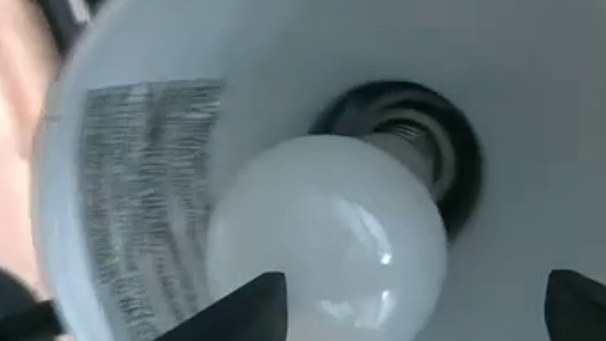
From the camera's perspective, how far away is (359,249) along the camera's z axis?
4.98 inches

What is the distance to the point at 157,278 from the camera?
0.14 metres

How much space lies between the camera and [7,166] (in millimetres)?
406

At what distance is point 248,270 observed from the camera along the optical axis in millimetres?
133

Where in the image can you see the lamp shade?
(564,147)

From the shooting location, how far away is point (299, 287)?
12.7cm

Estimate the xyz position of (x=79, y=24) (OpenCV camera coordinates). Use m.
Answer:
(-0.184, -0.121, 0.493)

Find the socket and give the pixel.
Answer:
[402, 130]

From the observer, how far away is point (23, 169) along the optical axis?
414 mm

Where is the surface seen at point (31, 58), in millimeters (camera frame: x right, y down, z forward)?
(-208, -86, 460)

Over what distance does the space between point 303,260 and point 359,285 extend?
1.4 centimetres

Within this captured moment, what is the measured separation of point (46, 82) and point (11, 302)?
0.586 ft

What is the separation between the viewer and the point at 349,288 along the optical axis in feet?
0.42

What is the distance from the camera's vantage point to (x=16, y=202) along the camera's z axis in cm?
39.9
